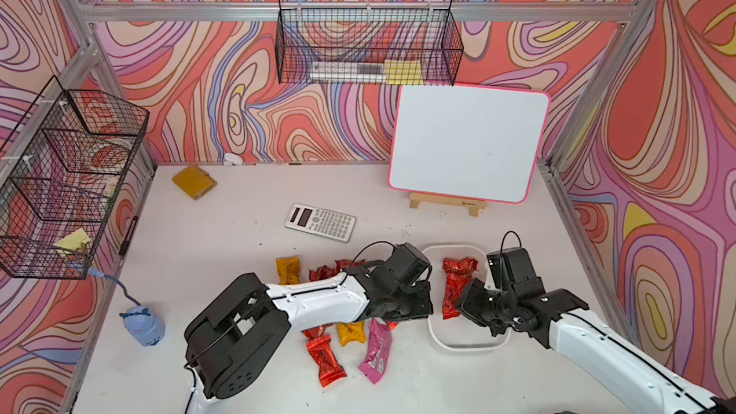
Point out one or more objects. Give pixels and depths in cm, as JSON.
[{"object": "pink framed whiteboard", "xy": [473, 142], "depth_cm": 104.2}, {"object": "yellow sticky note", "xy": [79, 238], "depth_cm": 72.7}, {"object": "yellow sponge pad", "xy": [193, 180], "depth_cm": 118.1}, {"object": "blue cloth pouch", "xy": [146, 326], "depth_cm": 84.2}, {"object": "white calculator", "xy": [313, 221], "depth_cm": 108.2}, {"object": "wooden easel stand", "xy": [475, 207], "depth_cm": 107.6}]
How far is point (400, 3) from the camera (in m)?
0.92
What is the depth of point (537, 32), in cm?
97.5
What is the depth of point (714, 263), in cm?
73.8
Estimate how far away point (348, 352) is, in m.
0.88
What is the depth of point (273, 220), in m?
1.09
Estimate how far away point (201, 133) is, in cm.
118.6
